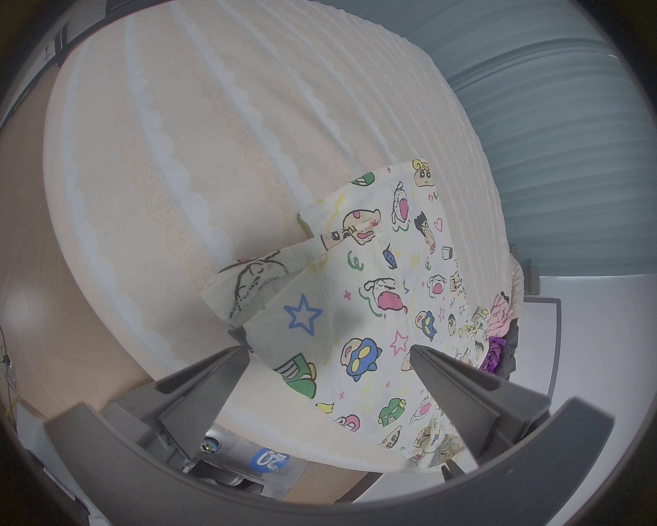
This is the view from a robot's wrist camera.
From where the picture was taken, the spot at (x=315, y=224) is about 14.3cm away.
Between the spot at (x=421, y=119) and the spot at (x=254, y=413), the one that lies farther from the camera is the spot at (x=421, y=119).
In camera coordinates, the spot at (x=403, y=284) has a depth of 19.8cm.
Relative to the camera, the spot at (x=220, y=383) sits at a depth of 6.2cm.
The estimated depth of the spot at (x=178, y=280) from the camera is 9.1cm.
